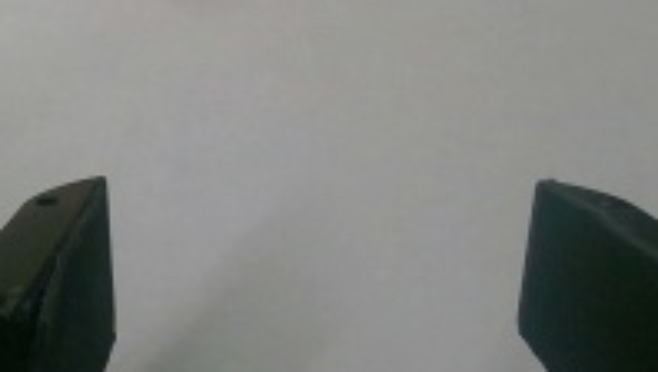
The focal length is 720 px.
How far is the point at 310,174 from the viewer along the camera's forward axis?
0.570 feet

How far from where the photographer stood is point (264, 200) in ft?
0.541

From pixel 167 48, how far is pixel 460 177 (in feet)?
0.267

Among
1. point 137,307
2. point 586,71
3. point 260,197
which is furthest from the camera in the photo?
point 586,71

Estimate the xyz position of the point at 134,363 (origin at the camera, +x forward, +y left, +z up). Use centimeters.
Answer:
(13.4, 3.7, -3.4)

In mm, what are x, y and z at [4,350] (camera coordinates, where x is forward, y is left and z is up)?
(65, 31, -16)

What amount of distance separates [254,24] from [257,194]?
0.183 ft

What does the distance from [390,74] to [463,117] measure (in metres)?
0.023

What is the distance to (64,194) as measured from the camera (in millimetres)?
93

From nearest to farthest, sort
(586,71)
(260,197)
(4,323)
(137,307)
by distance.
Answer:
(4,323)
(137,307)
(260,197)
(586,71)

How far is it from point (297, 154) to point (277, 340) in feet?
0.162

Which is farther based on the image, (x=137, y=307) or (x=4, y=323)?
(x=137, y=307)

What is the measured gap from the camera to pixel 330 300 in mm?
155

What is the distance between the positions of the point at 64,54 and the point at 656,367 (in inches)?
5.67

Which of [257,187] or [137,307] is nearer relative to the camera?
[137,307]

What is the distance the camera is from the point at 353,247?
165 mm

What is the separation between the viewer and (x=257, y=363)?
0.465 ft

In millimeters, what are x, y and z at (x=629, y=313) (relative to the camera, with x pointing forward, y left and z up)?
(84, -33, -14)

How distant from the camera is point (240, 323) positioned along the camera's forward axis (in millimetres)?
146

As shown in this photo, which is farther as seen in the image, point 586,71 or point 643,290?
point 586,71

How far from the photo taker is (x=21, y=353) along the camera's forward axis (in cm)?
6.6

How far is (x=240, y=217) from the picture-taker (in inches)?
6.31
